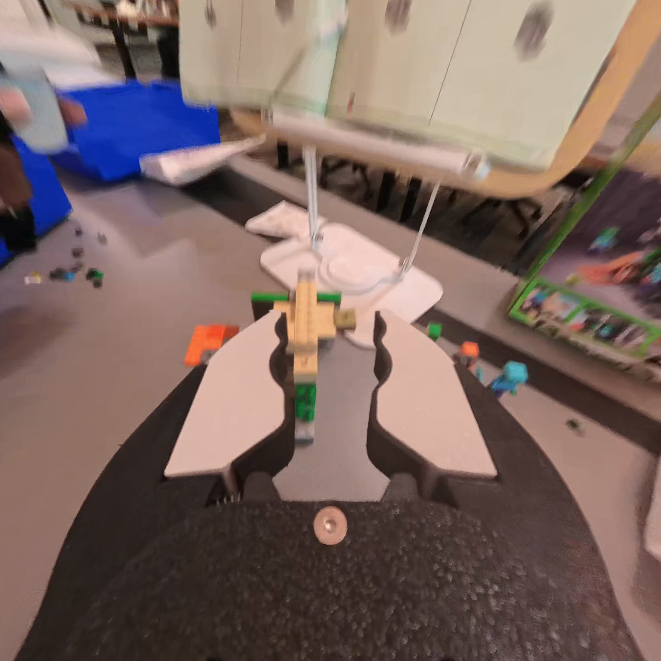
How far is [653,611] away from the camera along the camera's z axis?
0.184 metres

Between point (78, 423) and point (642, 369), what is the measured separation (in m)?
0.563

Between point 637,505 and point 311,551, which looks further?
point 637,505

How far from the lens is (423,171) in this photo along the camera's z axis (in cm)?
24.1

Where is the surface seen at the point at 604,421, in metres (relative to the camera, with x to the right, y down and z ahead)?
(0.271, 0.090, 0.274)

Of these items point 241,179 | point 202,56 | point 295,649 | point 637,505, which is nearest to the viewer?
point 295,649

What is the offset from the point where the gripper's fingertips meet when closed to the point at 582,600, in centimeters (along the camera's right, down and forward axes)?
(4.0, 5.2, -10.0)

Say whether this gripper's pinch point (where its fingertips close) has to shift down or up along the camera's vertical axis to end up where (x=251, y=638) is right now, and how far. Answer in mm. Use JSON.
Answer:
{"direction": "down", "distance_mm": 51}

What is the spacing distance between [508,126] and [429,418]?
0.246 metres

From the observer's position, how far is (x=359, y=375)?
28.7cm

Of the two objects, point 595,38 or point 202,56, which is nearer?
point 595,38

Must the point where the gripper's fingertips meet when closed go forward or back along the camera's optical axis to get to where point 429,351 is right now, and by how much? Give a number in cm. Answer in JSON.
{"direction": "back", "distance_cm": 4.5}

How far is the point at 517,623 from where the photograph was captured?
39mm

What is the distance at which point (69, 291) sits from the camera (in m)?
0.331

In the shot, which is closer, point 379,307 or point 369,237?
point 379,307

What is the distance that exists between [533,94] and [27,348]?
0.491m

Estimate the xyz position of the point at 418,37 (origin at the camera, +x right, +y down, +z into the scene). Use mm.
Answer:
(65, -215, 204)

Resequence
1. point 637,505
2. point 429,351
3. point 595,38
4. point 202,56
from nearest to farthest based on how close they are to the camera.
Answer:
point 429,351 → point 595,38 → point 637,505 → point 202,56

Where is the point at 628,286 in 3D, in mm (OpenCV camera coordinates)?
(299, -44, 278)

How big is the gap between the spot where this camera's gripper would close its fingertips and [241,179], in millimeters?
546

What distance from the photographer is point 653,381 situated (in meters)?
0.307

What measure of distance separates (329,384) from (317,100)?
0.259 m

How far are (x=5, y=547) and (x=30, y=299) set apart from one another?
0.260 m

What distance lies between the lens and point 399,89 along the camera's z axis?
0.711 feet

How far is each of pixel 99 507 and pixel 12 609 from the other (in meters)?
0.218

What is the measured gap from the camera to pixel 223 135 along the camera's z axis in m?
2.882

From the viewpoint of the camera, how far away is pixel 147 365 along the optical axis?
0.902ft
